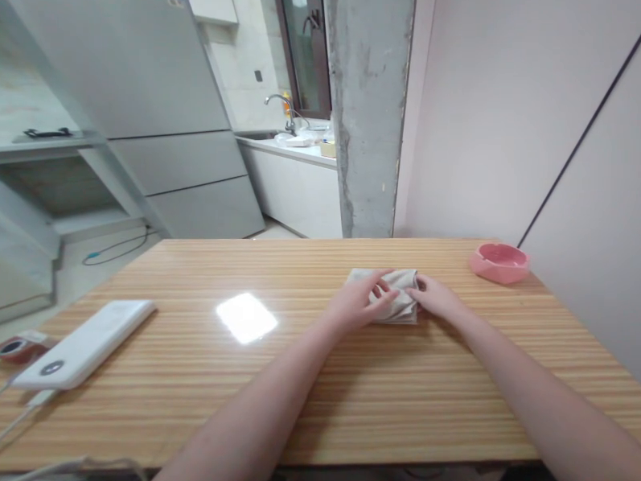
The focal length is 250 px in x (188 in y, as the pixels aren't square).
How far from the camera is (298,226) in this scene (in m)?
1.84

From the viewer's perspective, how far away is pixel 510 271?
0.42 meters

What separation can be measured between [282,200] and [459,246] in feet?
4.43

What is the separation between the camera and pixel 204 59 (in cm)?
114.6

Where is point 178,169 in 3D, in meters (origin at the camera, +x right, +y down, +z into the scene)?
(-0.697, -0.482, 1.370)

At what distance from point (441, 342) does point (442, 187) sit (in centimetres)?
49.4

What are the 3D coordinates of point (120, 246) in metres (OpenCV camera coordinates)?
(-1.386, 0.033, 2.113)

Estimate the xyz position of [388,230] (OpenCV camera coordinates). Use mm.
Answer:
(240, -47, 833)

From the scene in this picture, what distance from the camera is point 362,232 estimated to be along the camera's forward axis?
99.7cm

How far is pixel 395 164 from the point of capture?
63.9 centimetres

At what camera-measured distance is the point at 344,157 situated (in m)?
0.79

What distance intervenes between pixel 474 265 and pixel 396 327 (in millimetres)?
233

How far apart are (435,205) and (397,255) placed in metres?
0.26

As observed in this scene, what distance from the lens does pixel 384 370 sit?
0.35 meters

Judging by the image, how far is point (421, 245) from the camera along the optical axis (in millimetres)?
573

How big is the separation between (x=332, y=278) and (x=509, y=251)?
38.7 centimetres

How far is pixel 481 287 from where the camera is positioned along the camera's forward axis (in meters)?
0.45
